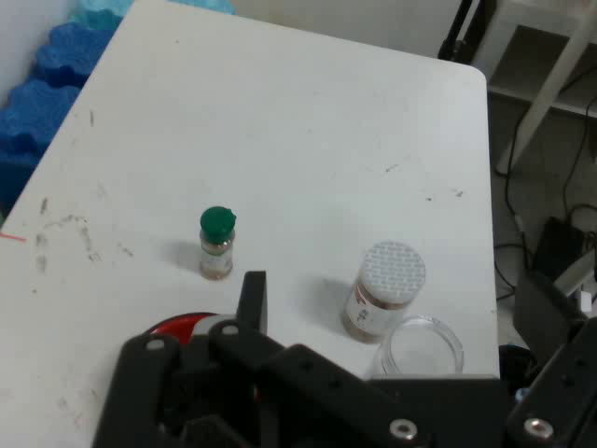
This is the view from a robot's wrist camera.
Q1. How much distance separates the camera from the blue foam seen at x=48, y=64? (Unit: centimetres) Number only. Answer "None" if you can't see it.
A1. 90.8

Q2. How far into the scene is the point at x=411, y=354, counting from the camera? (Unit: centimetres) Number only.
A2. 47.2

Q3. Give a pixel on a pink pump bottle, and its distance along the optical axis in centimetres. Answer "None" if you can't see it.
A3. None

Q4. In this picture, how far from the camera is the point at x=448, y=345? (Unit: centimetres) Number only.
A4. 47.0

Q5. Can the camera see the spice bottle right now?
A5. Yes

